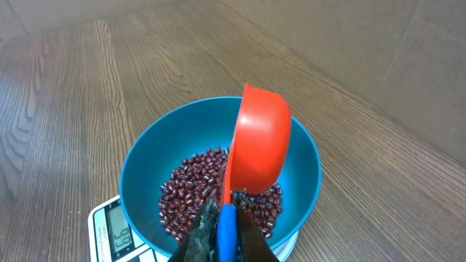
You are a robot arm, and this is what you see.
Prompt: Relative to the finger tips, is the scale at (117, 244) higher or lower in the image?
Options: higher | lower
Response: lower

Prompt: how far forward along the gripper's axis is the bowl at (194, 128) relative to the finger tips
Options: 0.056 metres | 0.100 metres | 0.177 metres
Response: 0.177 metres

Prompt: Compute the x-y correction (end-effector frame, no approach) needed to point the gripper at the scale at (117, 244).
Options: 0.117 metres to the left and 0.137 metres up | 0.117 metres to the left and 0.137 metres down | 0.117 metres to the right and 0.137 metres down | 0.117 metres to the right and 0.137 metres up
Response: 0.117 metres to the left and 0.137 metres down

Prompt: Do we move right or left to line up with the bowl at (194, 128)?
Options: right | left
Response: left

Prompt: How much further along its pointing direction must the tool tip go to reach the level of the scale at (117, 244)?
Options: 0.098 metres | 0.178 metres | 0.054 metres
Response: 0.098 metres

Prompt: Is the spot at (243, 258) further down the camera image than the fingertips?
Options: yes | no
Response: yes

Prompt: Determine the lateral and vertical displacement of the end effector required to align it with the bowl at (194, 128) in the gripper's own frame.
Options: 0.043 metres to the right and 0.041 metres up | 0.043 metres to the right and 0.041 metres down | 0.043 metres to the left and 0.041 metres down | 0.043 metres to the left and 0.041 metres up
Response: 0.043 metres to the left and 0.041 metres down

